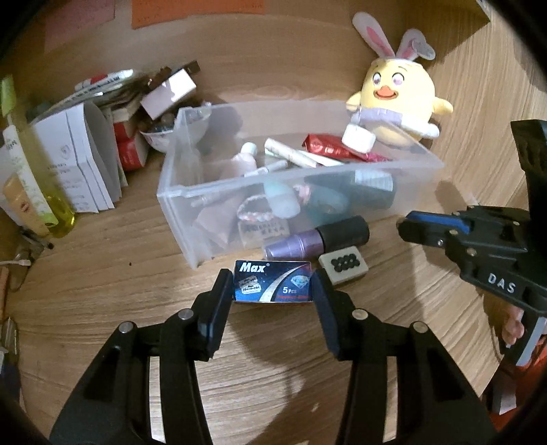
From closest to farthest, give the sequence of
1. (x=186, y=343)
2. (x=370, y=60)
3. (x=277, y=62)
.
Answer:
(x=186, y=343), (x=277, y=62), (x=370, y=60)

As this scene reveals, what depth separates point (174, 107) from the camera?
0.230 meters

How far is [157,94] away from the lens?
0.662 feet

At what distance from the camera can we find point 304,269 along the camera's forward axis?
0.126 m

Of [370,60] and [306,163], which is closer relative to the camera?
[306,163]

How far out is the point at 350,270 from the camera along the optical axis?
147mm

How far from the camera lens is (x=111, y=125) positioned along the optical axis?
17.2 centimetres

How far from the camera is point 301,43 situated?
0.869ft

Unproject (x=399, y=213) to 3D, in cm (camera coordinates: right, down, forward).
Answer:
(14.6, -0.9, 21.1)

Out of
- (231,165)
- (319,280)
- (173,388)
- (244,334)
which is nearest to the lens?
(173,388)

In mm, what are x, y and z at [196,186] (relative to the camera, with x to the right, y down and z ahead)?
(-42, -19, 110)

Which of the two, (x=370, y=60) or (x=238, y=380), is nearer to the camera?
(x=238, y=380)

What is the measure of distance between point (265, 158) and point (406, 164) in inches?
6.92

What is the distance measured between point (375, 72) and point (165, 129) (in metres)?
0.359

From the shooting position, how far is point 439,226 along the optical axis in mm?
121

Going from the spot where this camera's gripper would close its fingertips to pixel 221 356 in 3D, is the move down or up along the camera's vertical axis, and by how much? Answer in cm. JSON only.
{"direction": "down", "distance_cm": 5.4}

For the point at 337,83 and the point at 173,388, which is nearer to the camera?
the point at 173,388

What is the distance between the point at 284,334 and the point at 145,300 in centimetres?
10.9

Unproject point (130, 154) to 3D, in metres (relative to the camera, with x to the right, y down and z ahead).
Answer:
(-0.184, -0.086, 0.213)

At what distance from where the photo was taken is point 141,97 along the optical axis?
202 millimetres

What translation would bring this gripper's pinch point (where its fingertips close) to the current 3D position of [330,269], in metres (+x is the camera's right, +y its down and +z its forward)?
(0.042, 0.000, 0.016)

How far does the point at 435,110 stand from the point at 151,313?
467 millimetres

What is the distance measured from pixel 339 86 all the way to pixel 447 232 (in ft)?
1.201

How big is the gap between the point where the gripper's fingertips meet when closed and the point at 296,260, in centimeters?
3.2

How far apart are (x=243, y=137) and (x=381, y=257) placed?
0.693 feet

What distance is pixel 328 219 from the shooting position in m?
0.172

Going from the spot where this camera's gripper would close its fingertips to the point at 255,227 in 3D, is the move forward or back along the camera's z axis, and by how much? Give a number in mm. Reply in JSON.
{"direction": "forward", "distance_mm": 20}
